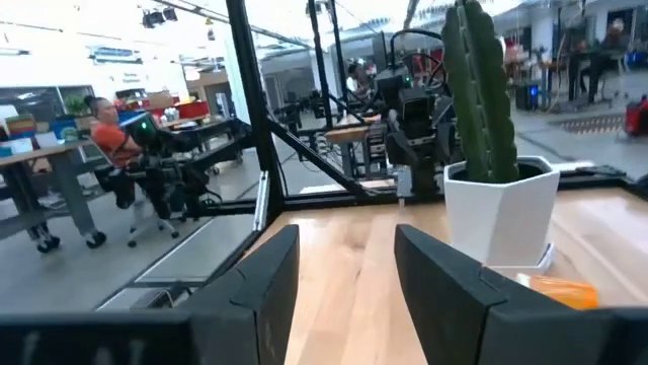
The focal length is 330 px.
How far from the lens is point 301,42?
4204 millimetres

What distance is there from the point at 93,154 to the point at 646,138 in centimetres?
592.2

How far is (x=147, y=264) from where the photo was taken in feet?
8.96

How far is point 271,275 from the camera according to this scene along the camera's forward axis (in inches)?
2.69

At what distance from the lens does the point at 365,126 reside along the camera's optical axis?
7.191 ft

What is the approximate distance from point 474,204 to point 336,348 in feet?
0.79

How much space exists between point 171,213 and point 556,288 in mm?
831

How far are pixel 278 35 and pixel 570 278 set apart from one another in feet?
14.30

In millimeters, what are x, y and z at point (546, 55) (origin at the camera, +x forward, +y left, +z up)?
(5123, -3526, 1995)

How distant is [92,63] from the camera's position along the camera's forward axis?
440.0 cm

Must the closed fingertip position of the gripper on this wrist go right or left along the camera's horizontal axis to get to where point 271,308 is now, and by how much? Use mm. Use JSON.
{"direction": "left", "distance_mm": 21}

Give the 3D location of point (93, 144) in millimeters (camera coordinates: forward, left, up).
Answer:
(3358, 2374, 384)

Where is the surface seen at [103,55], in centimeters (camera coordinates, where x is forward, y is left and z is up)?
(448.4, 303.4, 174.5)

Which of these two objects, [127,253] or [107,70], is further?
[107,70]

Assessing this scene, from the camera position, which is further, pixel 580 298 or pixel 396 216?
pixel 396 216

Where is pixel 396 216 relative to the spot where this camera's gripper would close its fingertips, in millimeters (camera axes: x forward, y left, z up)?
(571, -141, -54)

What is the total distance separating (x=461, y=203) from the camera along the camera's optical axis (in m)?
0.43

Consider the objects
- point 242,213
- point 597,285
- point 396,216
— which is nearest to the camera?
point 597,285

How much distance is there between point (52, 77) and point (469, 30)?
5.16 metres

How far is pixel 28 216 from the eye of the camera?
3.19m

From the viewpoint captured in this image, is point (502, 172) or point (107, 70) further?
point (107, 70)

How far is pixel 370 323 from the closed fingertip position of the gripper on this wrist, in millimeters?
323

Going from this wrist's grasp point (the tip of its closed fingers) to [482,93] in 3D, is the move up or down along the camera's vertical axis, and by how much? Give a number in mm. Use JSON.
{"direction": "up", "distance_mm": 127}

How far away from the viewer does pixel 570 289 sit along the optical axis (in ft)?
1.10

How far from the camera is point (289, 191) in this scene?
1011 mm

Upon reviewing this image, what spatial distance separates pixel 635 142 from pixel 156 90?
607.1 centimetres

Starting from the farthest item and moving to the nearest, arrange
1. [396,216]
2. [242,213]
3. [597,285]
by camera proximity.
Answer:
[242,213]
[396,216]
[597,285]
